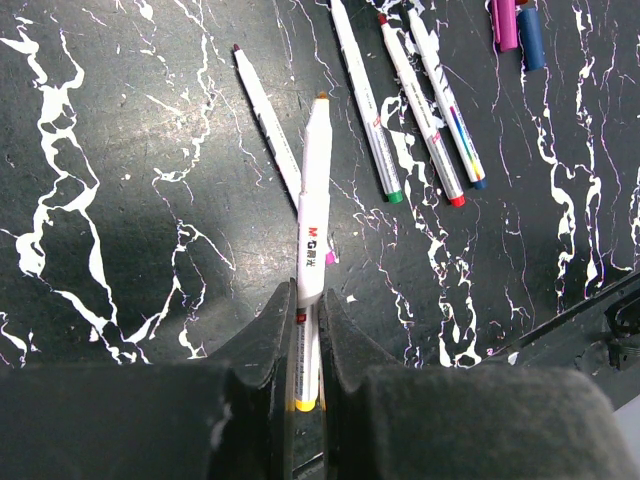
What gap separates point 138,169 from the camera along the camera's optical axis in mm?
198

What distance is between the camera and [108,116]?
19.0 centimetres

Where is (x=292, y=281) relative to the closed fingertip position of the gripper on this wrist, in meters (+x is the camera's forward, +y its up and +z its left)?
(0.002, 0.004, 0.006)

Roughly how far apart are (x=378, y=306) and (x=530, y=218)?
15.4 cm

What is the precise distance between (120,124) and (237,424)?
0.624 feet

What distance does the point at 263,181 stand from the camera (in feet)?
0.74

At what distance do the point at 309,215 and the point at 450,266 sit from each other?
0.643 ft

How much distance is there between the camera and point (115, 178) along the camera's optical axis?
0.639 feet

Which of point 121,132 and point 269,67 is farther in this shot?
point 269,67

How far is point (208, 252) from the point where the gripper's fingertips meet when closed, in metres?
0.09

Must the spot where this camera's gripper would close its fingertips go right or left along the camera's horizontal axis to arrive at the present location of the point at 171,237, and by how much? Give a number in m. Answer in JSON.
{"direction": "left", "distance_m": 0.074}

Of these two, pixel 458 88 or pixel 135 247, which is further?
pixel 458 88

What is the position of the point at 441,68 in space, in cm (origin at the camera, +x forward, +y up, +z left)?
(25.4, 11.3, -8.4)

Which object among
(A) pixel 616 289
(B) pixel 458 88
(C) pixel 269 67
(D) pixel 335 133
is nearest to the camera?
(C) pixel 269 67

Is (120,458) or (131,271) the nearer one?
(120,458)

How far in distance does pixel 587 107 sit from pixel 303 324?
339 mm

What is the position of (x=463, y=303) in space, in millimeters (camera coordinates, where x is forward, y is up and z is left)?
(299, -46, -115)

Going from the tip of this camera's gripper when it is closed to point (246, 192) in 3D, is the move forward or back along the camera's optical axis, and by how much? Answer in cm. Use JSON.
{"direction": "forward", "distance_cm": 7.3}

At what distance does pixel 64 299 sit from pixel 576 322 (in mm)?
405

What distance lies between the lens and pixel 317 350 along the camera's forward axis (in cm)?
8.6

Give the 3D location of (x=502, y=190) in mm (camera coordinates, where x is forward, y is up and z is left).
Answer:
(300, 40, -145)

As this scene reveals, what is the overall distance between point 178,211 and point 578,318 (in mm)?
362

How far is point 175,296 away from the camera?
21.3 centimetres

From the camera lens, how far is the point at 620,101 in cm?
34.4

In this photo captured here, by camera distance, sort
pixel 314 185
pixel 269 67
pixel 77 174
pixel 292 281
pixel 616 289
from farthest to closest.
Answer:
pixel 616 289
pixel 269 67
pixel 77 174
pixel 292 281
pixel 314 185

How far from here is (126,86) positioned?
0.19m

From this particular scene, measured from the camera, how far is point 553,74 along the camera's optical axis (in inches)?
12.09
